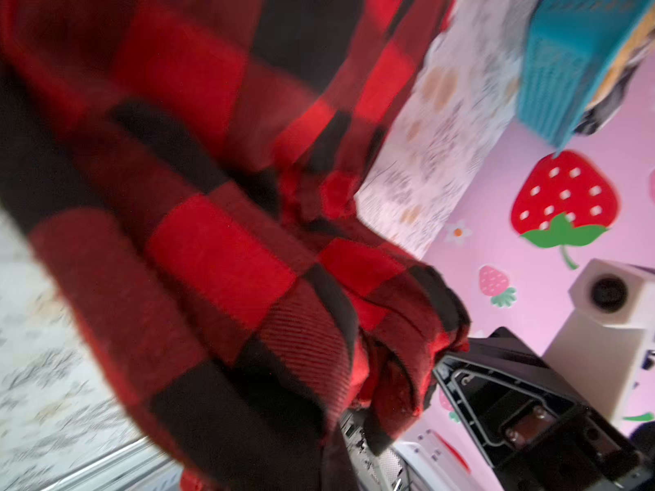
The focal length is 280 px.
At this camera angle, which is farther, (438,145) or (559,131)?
(559,131)

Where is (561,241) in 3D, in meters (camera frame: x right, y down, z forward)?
(0.467, -0.007, 0.569)

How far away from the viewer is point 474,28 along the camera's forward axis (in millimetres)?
274

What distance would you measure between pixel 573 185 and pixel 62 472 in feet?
2.644

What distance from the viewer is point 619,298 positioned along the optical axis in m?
0.148

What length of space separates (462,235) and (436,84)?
46.5 centimetres

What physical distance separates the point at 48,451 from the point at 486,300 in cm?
72.8

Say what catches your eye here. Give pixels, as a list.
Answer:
- shirt (210, 255)

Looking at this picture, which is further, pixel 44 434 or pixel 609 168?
pixel 609 168

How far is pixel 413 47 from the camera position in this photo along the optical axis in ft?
0.619

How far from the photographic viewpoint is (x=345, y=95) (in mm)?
161

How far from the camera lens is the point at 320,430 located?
7.3cm

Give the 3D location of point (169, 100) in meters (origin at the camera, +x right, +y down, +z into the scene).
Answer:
(-0.058, -0.049, 0.099)

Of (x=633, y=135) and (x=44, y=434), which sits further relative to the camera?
(x=633, y=135)

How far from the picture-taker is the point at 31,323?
0.118 meters

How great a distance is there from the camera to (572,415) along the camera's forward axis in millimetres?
149

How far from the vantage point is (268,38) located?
0.109 meters

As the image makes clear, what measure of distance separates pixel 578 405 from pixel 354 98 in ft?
0.663
